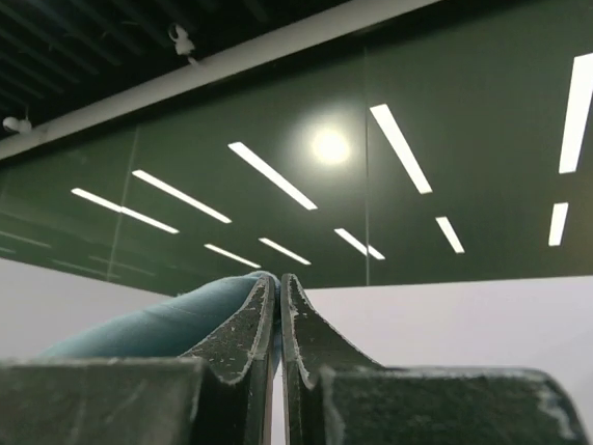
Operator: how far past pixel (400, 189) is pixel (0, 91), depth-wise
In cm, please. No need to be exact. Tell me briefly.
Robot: Looks like 110 cm.
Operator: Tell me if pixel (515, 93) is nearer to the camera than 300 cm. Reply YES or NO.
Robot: YES
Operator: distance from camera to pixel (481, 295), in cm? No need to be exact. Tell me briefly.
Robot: 90 cm from the camera.
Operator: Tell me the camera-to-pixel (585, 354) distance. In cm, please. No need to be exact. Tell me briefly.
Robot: 77 cm from the camera.
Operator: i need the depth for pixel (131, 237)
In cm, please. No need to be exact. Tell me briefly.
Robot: It's roughly 170 cm from the lens.
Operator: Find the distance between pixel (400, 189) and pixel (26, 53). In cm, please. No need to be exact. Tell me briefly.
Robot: Somewhere around 202 cm.
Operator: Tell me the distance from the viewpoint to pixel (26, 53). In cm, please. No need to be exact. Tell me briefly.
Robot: 203 cm, roughly.
